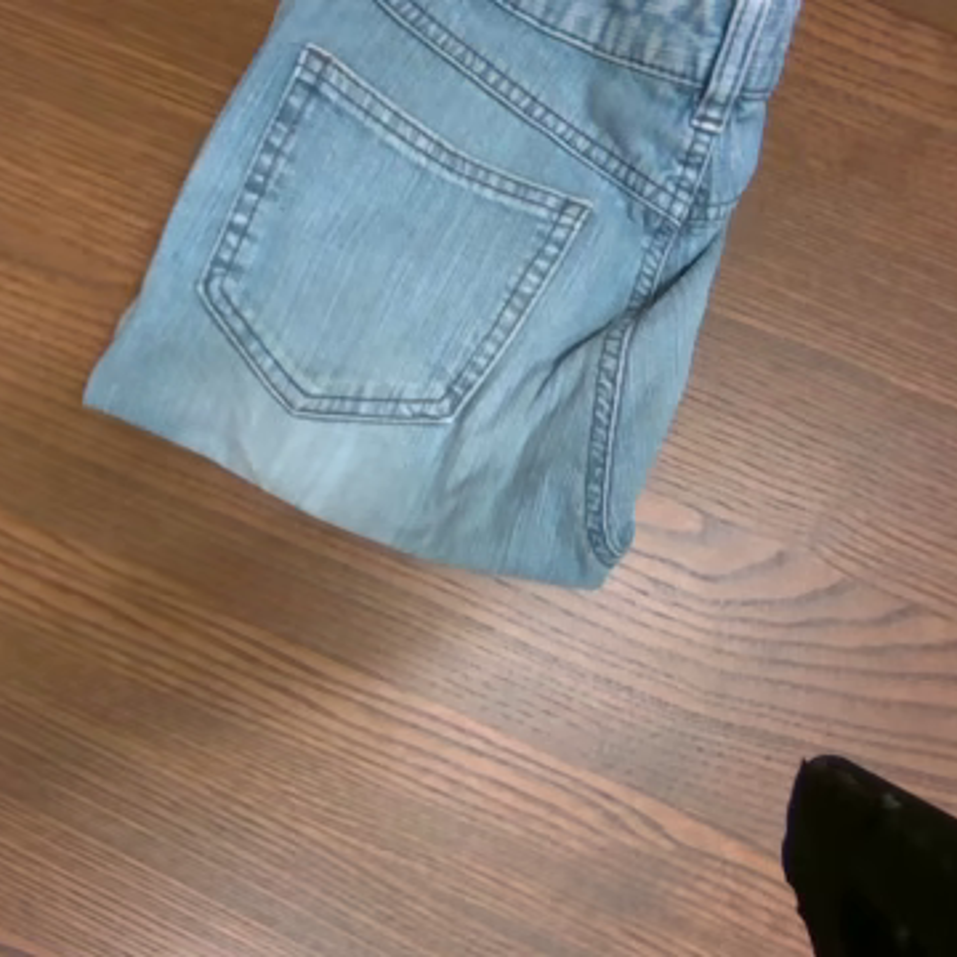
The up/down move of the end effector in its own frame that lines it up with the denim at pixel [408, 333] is 26 mm down.
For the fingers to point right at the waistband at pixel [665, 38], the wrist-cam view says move up.
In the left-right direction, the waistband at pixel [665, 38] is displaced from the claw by 109 mm to the right.
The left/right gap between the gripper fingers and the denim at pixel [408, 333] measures 10 mm to the right.
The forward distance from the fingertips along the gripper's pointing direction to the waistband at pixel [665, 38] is 301 mm.
